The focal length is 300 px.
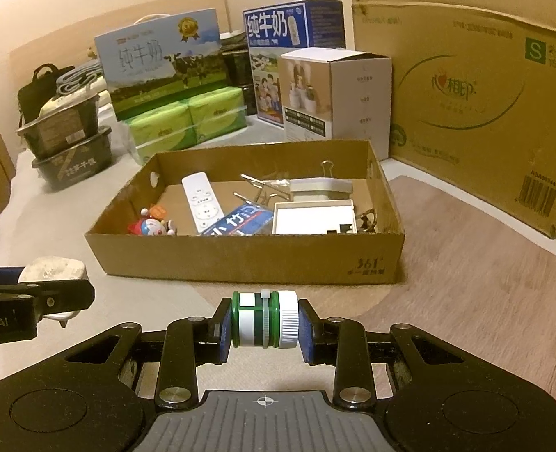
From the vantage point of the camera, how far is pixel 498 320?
0.233m

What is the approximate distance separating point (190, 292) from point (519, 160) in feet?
1.452

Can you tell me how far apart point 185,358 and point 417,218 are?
14.36 inches

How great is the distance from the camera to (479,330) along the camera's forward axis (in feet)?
0.755

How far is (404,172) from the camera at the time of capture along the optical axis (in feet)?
1.525

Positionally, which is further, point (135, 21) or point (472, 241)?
point (135, 21)

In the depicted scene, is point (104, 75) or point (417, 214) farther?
point (104, 75)

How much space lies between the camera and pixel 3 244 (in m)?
0.411

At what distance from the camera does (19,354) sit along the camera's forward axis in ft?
0.764

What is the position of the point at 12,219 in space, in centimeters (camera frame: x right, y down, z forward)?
(-57.7, -1.8, 48.3)

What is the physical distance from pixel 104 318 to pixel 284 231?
8.59 inches

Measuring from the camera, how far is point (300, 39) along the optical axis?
0.478m

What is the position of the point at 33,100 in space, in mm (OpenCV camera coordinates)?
(-1203, -635, 1064)

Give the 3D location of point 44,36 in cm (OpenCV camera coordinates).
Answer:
(-118.6, -99.8, 100.6)

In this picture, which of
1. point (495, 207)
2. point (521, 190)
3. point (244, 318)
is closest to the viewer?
point (244, 318)

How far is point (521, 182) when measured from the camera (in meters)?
0.318

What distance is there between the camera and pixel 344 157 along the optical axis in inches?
17.03

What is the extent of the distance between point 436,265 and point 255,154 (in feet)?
0.955

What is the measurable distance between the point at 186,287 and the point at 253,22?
0.559 m

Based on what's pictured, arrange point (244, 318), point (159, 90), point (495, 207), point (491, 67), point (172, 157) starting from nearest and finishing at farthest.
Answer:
1. point (244, 318)
2. point (491, 67)
3. point (495, 207)
4. point (172, 157)
5. point (159, 90)

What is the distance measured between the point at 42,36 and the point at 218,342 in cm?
181.6

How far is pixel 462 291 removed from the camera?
27.0 cm
